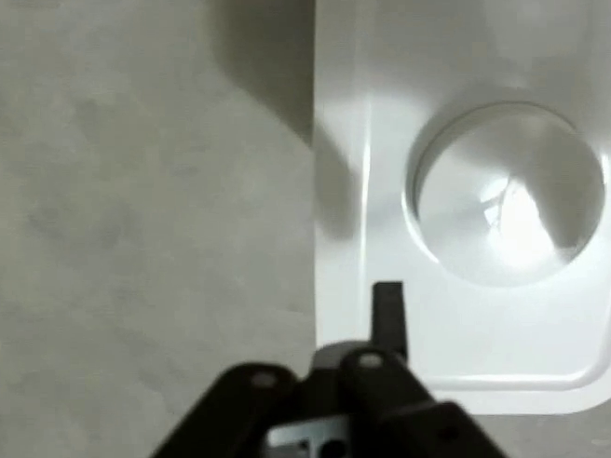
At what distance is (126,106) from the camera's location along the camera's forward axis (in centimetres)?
35.2

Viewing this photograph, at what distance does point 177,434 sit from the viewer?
0.104 metres

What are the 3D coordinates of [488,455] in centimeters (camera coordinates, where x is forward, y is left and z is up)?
(8.8, -2.4, -3.0)

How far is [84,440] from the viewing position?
45.8cm

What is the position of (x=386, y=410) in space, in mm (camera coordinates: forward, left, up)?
(103, -12, -28)

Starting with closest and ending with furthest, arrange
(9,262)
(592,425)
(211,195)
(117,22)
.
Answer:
(117,22) → (211,195) → (9,262) → (592,425)

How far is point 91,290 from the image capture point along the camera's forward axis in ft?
1.327

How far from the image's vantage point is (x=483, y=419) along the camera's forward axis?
1.410 ft

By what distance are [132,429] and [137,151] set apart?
0.191 metres

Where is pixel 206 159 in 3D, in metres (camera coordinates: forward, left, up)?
(0.362, 0.050, 0.036)

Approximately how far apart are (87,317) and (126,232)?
64mm

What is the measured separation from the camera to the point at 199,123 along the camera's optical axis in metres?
0.353

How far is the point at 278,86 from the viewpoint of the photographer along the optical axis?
341 mm

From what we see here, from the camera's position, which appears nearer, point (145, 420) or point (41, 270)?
point (41, 270)

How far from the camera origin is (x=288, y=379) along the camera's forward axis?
11.7 centimetres

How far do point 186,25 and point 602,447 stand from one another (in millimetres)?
367

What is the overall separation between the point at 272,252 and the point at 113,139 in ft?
0.327

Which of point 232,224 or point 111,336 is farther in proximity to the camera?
point 111,336

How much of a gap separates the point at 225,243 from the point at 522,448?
0.240 meters

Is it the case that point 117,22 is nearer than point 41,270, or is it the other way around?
point 117,22

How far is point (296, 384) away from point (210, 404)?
0.017 metres

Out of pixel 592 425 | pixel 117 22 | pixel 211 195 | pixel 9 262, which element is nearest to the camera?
pixel 117 22

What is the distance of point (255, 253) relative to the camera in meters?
0.387
